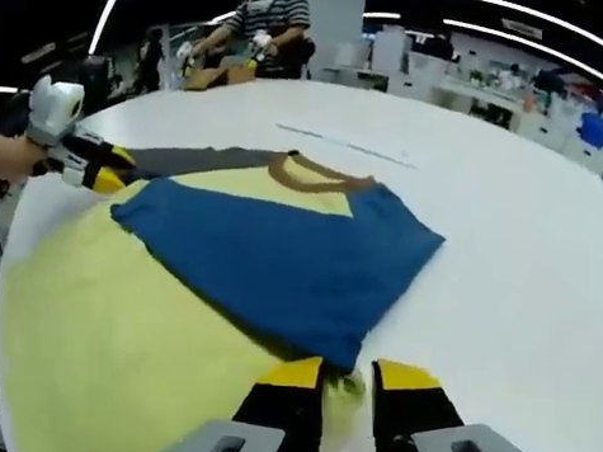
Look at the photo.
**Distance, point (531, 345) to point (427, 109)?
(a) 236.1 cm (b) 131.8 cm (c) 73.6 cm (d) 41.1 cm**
(c) 73.6 cm

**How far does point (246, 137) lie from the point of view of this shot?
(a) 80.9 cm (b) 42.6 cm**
(b) 42.6 cm

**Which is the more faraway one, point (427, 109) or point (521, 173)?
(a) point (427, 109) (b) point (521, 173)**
(a) point (427, 109)

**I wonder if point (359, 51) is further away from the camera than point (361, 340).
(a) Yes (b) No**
(a) Yes

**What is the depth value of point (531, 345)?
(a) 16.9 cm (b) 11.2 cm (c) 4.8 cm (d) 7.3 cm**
(b) 11.2 cm

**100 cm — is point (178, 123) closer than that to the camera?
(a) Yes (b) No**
(a) Yes

